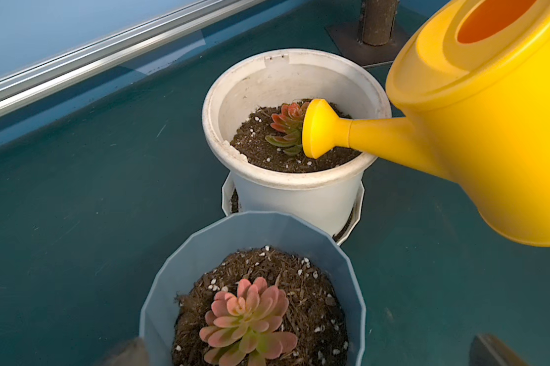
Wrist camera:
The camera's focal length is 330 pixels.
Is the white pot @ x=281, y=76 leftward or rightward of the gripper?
Left
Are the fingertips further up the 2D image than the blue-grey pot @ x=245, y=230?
No
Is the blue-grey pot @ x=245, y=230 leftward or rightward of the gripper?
Left
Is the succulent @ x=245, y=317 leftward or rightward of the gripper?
Left
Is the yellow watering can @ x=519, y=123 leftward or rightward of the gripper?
Right
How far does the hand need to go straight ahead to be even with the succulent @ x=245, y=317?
Roughly 8.9 cm
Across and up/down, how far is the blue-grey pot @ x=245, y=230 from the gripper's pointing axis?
5.0 cm left, 7.9 cm down
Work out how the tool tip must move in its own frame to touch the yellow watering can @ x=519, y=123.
9.4 cm right, 3.0 cm up, 7.6 cm forward
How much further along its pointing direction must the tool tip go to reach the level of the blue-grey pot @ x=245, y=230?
Roughly 13.9 cm
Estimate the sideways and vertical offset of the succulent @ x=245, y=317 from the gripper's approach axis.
4.4 cm left, 10.6 cm down
